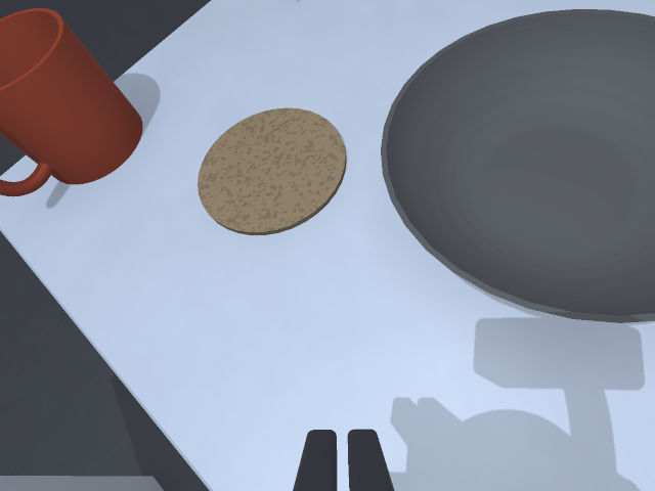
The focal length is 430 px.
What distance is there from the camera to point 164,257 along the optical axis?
280mm

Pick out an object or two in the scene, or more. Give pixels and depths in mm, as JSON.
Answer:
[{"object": "coaster", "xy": [272, 171], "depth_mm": 289}, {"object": "bowl", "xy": [535, 162], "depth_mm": 251}, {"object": "mug", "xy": [59, 104], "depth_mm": 275}]

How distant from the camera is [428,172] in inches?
9.82

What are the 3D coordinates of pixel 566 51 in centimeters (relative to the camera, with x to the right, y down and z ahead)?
(14.3, -11.6, 25.7)

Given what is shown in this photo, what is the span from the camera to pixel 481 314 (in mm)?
221

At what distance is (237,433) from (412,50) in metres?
0.283

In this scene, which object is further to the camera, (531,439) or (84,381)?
(84,381)

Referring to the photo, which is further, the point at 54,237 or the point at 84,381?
the point at 84,381

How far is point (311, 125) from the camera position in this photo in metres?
0.302

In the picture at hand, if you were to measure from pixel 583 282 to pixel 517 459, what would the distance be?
0.087 metres

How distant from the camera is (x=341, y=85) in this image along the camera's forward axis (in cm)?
32.0

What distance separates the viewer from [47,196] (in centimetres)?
32.9

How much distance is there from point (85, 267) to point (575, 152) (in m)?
0.315

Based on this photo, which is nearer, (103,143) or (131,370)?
(131,370)

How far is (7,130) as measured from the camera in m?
0.278

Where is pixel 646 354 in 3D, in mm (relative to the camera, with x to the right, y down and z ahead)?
(146, 50, 197)

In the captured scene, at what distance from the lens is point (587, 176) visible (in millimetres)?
240

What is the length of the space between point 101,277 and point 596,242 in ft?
0.961
